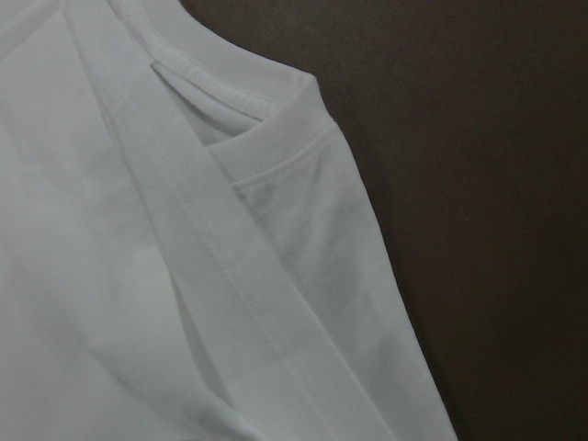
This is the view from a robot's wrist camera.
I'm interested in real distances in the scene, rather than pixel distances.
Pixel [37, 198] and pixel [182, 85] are 0.090 meters apart.
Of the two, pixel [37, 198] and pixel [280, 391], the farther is pixel [37, 198].
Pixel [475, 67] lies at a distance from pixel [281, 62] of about 0.085 meters.
